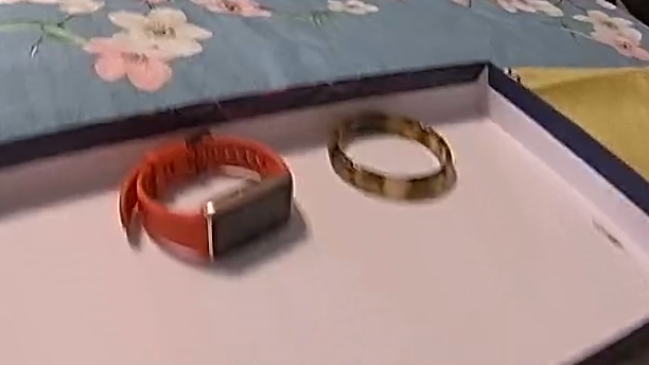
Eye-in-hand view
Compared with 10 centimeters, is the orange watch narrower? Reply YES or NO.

YES

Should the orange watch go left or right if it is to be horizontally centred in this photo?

right

